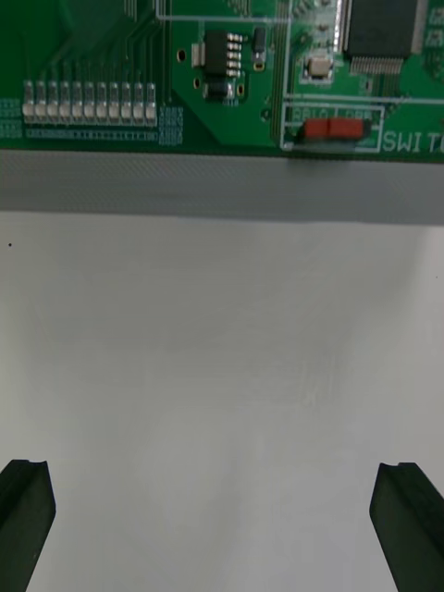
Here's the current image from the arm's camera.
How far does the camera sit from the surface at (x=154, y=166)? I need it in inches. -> 2.4
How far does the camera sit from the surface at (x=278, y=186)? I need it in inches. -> 2.4
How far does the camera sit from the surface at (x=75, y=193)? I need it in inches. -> 2.5
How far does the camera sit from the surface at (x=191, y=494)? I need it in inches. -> 8.9
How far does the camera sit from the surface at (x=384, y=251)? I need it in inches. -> 7.9
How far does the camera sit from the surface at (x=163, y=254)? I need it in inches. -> 8.0
